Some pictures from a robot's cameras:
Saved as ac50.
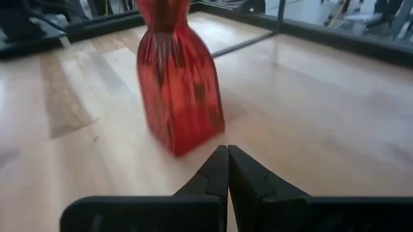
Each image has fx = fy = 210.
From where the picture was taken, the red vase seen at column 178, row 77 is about 138 mm away.
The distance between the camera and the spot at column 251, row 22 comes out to 405 mm.
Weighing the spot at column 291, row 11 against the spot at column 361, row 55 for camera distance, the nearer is the spot at column 361, row 55.
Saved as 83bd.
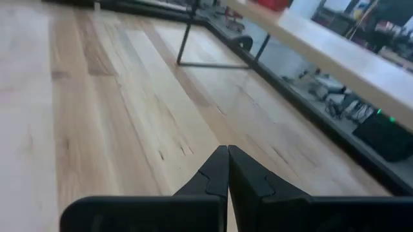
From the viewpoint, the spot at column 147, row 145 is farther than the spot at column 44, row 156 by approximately 47 mm.
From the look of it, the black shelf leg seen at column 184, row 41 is 375 mm from the camera.
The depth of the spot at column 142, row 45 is 417 mm.
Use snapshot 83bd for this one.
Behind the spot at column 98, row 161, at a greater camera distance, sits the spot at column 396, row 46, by 2282 mm.
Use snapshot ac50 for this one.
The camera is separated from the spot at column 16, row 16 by 347 mm.
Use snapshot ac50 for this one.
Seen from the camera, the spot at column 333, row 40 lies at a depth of 299 mm.
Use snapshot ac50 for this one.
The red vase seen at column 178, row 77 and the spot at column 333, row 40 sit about 271 mm from each other.
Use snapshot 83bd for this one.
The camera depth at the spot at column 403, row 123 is 144 mm.
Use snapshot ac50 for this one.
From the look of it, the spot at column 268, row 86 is 232 mm from the camera.
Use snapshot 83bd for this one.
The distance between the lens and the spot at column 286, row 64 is 3443 mm.
